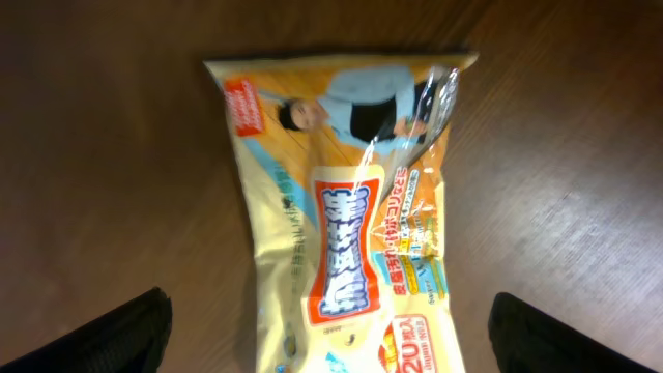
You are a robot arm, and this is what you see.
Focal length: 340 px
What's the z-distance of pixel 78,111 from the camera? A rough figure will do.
It's roughly 21 centimetres from the lens.
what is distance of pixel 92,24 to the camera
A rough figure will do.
Estimated at 20 centimetres.
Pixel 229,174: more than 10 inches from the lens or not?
No
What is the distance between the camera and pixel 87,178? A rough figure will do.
It's roughly 21 centimetres from the lens.
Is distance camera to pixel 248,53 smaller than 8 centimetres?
No
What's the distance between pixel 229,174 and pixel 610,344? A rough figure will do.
They're about 28 centimetres apart.
